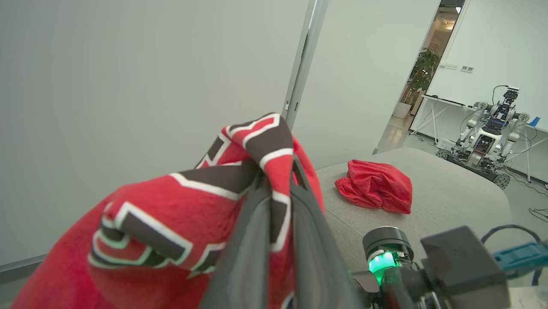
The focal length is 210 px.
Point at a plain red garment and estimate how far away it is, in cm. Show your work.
Position in the image: (375, 187)
Endpoints: (370, 208), (379, 163)
Apparent size = sqrt((379 - 370)**2 + (208 - 163)**2) = 46 px
Physical size ~ 11.2 cm
Depth = focal length * physical size / apparent size = 210 * 11.2 / 46 = 51.1 cm
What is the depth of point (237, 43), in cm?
55.8
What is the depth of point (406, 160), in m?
0.859
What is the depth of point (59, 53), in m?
0.351
